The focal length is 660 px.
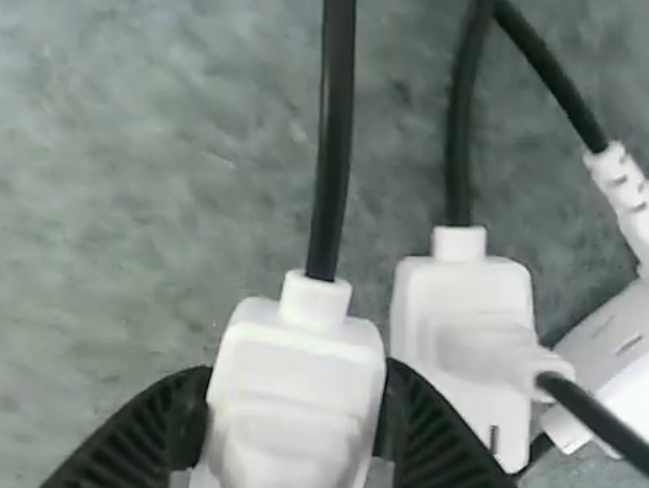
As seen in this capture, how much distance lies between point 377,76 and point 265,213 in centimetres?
4.0

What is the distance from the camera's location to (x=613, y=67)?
15.2 centimetres

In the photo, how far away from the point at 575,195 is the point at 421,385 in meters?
0.07

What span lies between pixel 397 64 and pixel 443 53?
0.40 inches

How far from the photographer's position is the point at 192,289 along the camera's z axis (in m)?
0.16

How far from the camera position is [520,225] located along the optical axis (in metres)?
0.16

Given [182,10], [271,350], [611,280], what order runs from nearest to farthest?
[271,350] → [182,10] → [611,280]

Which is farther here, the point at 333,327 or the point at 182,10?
the point at 182,10

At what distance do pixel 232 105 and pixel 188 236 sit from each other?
0.03 m

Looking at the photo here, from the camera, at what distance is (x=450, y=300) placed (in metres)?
0.15

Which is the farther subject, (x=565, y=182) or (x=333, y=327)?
(x=565, y=182)

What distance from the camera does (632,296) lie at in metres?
0.17

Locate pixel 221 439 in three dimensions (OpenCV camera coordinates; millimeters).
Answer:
(-17, 32, 108)

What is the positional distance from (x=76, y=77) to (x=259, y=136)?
0.04 meters

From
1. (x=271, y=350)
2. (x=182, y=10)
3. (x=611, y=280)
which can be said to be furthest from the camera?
(x=611, y=280)

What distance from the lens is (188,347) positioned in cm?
16.6

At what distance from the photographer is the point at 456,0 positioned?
14.6 centimetres

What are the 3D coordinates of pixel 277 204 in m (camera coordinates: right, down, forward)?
(-0.011, -0.009, 0.157)

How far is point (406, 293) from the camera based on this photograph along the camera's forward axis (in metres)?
0.15

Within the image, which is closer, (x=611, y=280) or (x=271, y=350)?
(x=271, y=350)

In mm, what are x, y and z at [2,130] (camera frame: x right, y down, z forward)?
(-73, -26, 148)

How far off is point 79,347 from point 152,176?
4.9 centimetres

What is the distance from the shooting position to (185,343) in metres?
0.17
